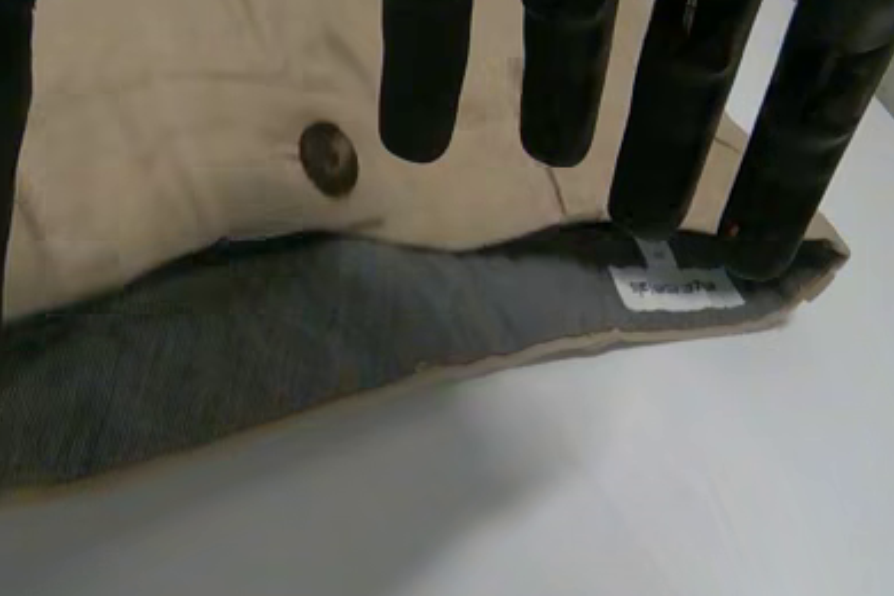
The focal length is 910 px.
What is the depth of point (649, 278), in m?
0.302
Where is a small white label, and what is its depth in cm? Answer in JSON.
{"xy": [659, 287], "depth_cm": 30.3}
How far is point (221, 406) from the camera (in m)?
0.177
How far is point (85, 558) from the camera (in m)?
0.153
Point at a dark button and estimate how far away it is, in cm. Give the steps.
Location: (328, 154)
Opposite edges: (303, 132), (355, 184)
Size in pixels = √((355 - 303)² + (184 - 132)²) = 74 px
Actual size ≈ 1.8 cm
Distance = focal length × actual size / size in pixels = 910 × 1.8 / 74 = 22.1 cm
